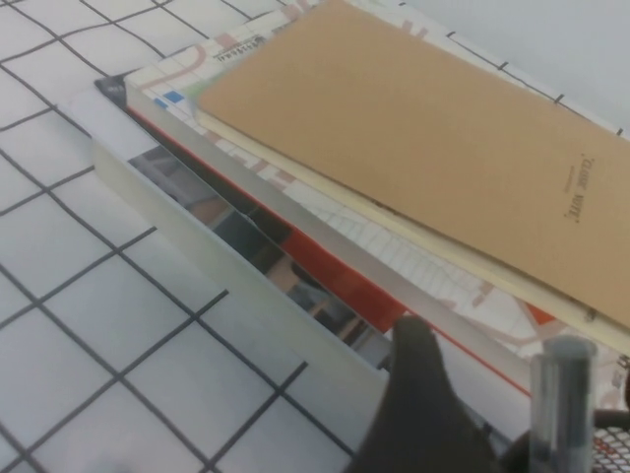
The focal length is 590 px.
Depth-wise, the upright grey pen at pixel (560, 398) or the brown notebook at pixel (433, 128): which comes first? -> the upright grey pen
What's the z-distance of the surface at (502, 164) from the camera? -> approximately 260 millimetres
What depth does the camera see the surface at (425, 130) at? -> approximately 264 millimetres
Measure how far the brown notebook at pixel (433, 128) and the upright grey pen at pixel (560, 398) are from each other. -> approximately 171 millimetres
